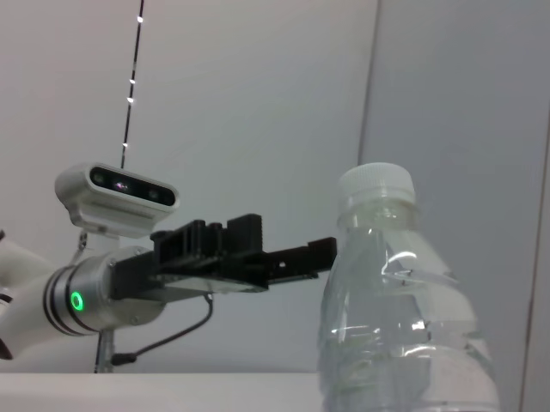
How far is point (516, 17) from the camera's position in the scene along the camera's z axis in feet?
2.12

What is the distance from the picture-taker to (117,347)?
0.83 m

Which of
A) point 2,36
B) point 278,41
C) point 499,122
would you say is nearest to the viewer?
point 499,122

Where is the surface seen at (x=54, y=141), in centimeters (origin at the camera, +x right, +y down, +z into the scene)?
(-33.7, -9.9, 78.3)

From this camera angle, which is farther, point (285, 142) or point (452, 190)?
point (285, 142)

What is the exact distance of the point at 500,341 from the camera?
614mm

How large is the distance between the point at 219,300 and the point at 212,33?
0.44 meters

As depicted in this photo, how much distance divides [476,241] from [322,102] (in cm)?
37.4

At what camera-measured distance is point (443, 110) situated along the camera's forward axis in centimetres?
74.7

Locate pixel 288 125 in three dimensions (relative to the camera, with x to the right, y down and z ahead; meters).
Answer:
(0.013, -0.140, 0.890)

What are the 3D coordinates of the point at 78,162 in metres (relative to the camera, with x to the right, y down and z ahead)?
(-0.308, -0.068, 0.800)

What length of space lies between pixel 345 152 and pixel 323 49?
0.18 meters

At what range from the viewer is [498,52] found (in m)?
0.66

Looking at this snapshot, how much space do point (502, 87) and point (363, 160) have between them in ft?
1.00

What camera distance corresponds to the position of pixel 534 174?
1.958 ft

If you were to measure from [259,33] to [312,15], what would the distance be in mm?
100

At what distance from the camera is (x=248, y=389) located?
81.5cm

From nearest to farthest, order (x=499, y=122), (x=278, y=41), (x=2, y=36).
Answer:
1. (x=499, y=122)
2. (x=2, y=36)
3. (x=278, y=41)

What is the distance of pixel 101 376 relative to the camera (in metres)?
0.78

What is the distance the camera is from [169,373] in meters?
0.84

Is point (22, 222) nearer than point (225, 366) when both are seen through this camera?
Yes

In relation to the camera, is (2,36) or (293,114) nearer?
(2,36)

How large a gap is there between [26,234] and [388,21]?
2.194ft
